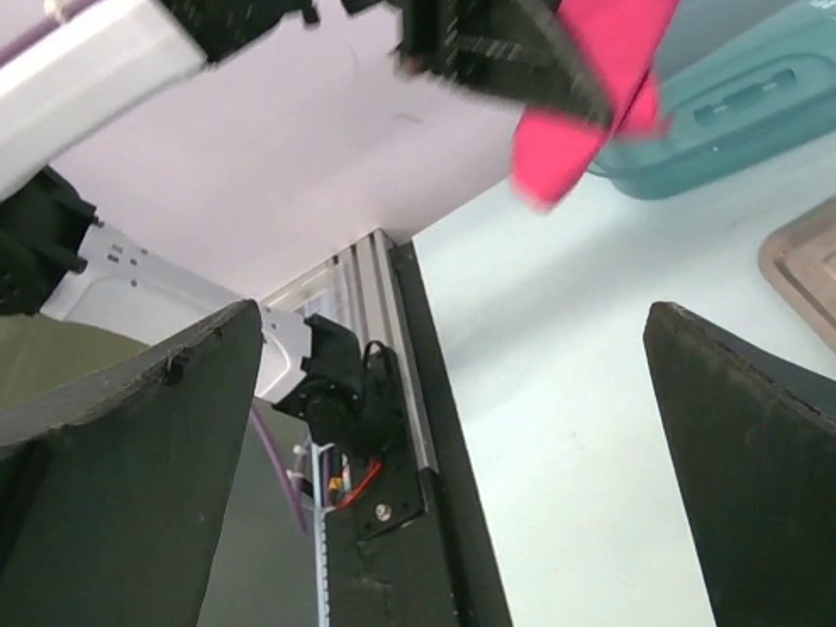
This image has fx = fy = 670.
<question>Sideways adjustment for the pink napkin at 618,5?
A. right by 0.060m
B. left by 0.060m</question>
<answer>A. right by 0.060m</answer>
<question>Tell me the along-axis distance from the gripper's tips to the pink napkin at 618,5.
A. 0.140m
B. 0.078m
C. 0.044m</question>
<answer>A. 0.140m</answer>
